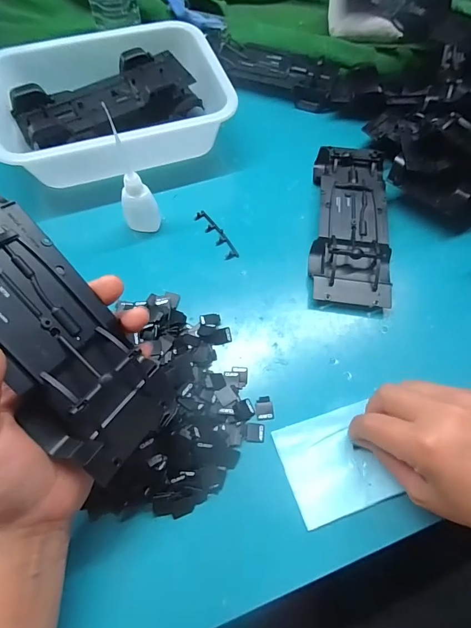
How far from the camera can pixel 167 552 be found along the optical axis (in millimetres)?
260

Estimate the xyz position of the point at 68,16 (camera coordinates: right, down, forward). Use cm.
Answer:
(-23.5, -41.7, 51.5)

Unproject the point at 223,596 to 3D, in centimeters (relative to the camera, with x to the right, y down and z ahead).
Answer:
(-0.8, 19.0, 24.7)

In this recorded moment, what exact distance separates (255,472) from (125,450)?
112mm

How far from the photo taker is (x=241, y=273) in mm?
362

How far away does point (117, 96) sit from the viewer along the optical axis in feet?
1.345

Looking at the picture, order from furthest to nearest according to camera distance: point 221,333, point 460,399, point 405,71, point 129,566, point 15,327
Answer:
point 405,71, point 221,333, point 129,566, point 460,399, point 15,327

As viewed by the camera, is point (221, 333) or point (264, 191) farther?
point (264, 191)

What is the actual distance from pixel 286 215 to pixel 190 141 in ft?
0.482

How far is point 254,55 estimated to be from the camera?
0.477 meters

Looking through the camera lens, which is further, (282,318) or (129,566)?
(282,318)

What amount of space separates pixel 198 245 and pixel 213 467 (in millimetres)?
213

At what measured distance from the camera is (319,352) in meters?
0.327

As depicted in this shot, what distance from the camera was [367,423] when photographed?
246 millimetres

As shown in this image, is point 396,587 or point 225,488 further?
point 396,587

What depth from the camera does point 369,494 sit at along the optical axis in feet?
0.891

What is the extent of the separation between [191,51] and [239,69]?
0.066 m

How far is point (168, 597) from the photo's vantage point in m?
0.250

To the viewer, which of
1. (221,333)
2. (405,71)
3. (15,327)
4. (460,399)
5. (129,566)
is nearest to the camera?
(15,327)

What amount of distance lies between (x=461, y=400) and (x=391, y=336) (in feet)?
0.379

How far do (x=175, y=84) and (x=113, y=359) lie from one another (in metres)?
0.331

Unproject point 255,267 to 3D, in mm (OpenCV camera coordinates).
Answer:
(20, -46, 364)

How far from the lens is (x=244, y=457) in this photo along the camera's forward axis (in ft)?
0.932
